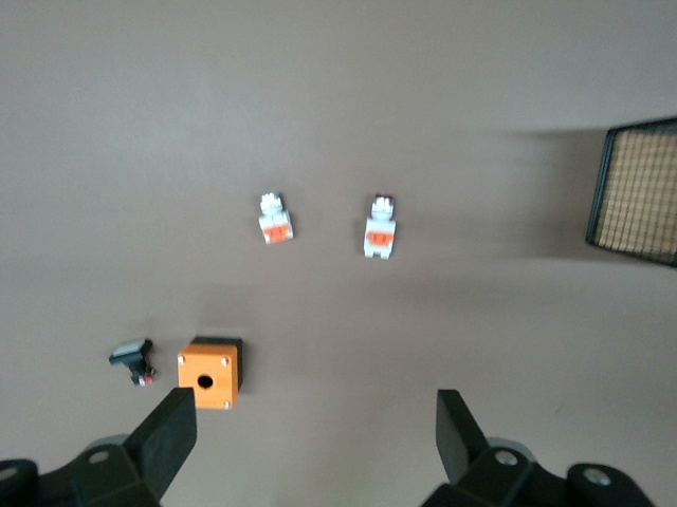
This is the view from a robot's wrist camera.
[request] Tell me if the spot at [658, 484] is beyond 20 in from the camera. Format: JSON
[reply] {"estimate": true}
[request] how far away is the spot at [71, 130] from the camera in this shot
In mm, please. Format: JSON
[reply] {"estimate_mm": 539}
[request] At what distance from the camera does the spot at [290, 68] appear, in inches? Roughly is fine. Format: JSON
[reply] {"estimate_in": 21}
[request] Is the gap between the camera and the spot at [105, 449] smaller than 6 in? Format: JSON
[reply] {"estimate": true}
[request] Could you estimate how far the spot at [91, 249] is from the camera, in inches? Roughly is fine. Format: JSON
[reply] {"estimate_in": 23}
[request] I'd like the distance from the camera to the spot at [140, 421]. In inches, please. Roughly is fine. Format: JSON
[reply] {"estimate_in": 25}
